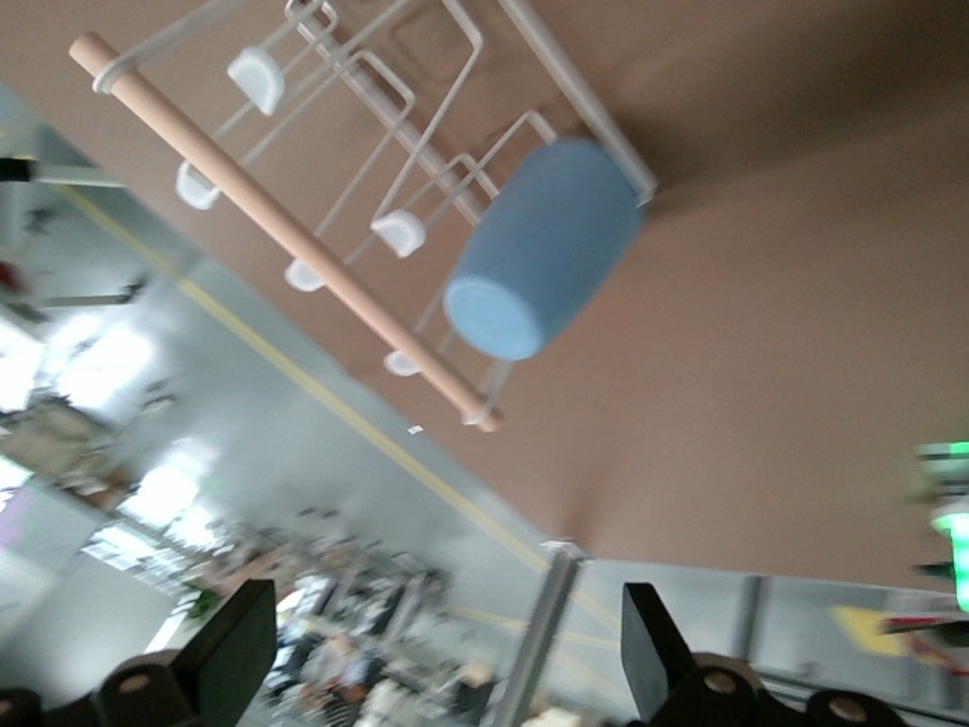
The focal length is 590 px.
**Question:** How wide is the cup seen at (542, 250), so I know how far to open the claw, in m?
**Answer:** 0.072m

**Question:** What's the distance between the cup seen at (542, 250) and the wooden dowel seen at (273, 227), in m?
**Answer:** 0.125m

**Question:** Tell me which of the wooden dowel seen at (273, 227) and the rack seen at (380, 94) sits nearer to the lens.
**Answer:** the wooden dowel

